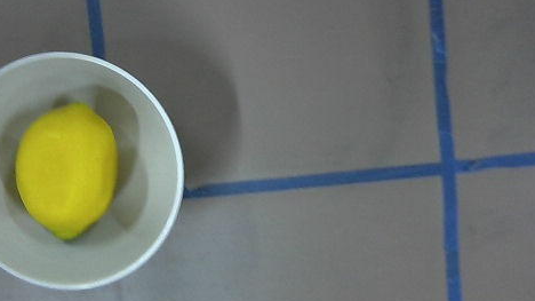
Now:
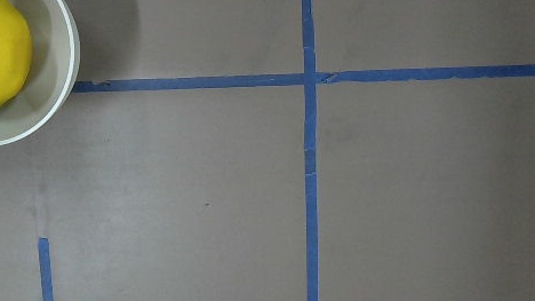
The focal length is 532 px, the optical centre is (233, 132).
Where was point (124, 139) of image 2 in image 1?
[227, 251]
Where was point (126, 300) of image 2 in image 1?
out of view
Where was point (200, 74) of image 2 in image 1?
[315, 171]
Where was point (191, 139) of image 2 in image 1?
[307, 246]
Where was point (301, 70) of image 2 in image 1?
[437, 158]
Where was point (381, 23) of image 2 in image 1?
[531, 98]
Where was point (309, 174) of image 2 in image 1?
[452, 280]
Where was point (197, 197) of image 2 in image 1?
out of view
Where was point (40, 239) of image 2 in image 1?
out of view
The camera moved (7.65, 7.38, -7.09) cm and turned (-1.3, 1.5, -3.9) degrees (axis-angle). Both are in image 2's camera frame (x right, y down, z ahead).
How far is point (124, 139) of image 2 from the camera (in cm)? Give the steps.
Match in image 1: (227, 251)
Lens distortion: small
Without the rotation = (227, 251) rotated by (1.3, -1.5, 3.9) degrees = (205, 237)
Parallax in y = 237 - 139 = 98 px
Pixels from centre = 237 - 132 = 105 px
Depth = (focal length * move down - pixels from centre * move ahead) / parallax = (532 * 7.38 - 105 * (-7.09)) / 98 = (3926.16 - (-744.45)) / 98 = 4670.61 / 98 = 47.7 cm
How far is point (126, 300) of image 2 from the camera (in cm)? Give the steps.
Match in image 1: out of view, so can't triangulate
Depth by eye: about 49.4 cm
